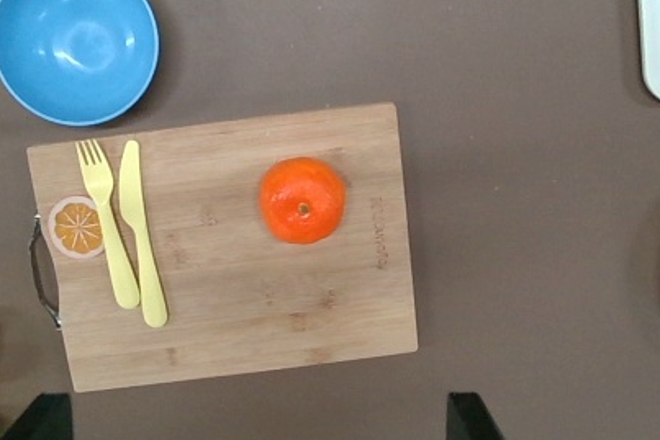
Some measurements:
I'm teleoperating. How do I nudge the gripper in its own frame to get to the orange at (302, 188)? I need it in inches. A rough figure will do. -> About 0 inches to the right, 1 inch up and 14 inches forward.
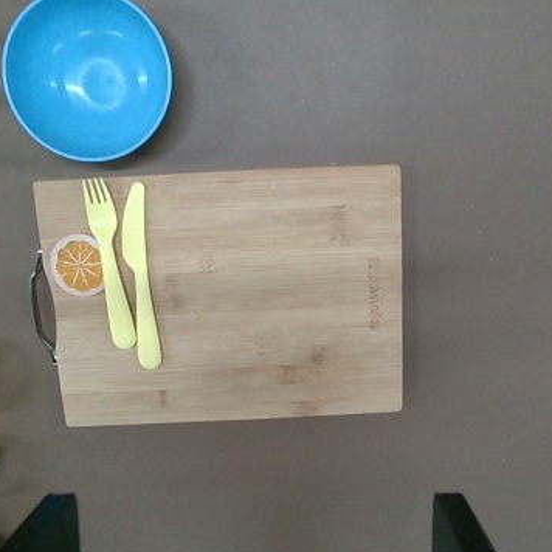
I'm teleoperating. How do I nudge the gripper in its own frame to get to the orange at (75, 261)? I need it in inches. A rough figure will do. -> About 7 inches to the left, 2 inches up and 15 inches forward.
